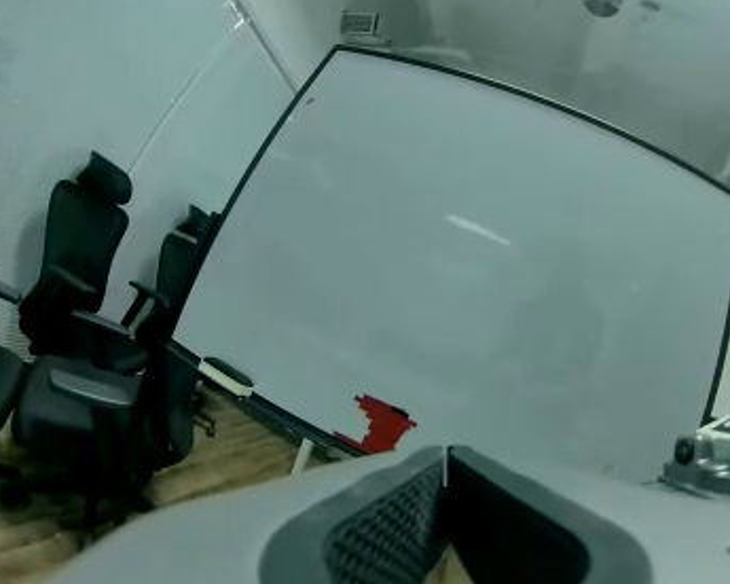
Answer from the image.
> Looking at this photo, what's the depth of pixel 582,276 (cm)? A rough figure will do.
Around 46 cm.
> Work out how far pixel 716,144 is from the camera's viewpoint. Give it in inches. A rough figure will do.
Roughly 52 in.
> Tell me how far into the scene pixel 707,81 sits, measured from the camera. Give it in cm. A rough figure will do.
Its depth is about 107 cm.
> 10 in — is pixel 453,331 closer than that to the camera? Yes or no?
no
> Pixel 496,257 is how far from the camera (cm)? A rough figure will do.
Around 51 cm.
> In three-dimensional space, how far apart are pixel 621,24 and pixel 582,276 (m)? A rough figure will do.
About 2.13 m.
